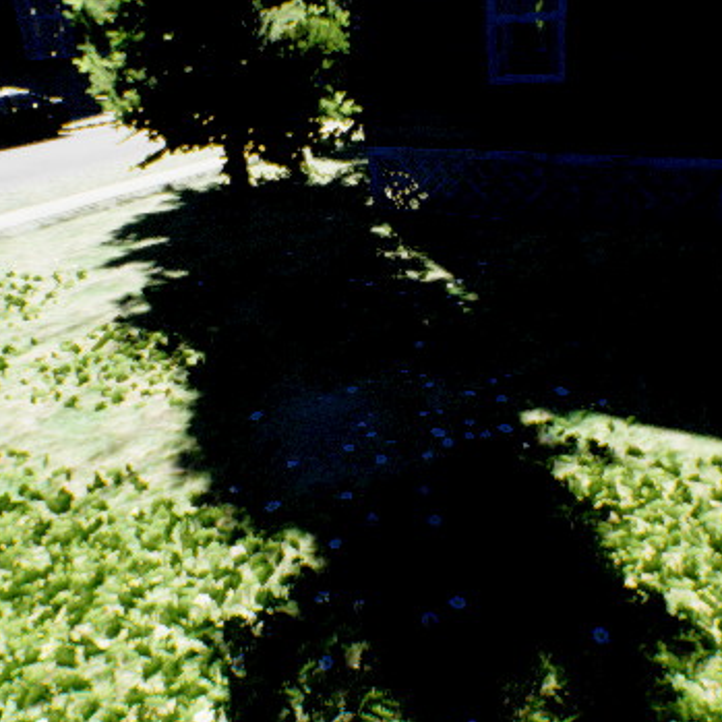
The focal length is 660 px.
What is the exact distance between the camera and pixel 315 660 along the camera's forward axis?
329 centimetres

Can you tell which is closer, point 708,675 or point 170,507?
point 708,675

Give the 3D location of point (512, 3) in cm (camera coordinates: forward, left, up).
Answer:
(1288, -316, 753)

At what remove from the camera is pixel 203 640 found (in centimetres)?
349

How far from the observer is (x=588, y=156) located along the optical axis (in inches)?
316

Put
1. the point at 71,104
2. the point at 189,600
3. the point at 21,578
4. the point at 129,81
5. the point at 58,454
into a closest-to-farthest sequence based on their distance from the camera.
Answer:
the point at 189,600 < the point at 21,578 < the point at 58,454 < the point at 129,81 < the point at 71,104

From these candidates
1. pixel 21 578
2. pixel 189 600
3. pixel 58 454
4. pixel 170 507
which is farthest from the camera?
pixel 58 454

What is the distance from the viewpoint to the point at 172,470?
477 cm

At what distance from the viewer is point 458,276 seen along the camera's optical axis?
7568 mm

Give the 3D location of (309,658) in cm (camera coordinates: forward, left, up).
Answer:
(324, 23, -133)

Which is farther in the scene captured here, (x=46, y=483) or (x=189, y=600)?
(x=46, y=483)

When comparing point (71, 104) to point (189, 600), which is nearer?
point (189, 600)

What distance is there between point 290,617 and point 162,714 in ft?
2.27

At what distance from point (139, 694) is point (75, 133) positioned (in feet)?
78.5

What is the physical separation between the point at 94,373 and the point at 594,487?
4427 millimetres

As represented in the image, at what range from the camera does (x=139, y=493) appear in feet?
14.9

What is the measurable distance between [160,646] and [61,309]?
5293 mm

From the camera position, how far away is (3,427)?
5.49m

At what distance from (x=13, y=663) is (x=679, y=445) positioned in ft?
13.2

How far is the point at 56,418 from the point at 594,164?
678 centimetres

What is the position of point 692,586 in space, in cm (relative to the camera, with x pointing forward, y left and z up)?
(346, -167, -110)

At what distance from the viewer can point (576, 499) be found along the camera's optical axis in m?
4.09

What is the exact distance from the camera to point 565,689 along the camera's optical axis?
10.1ft
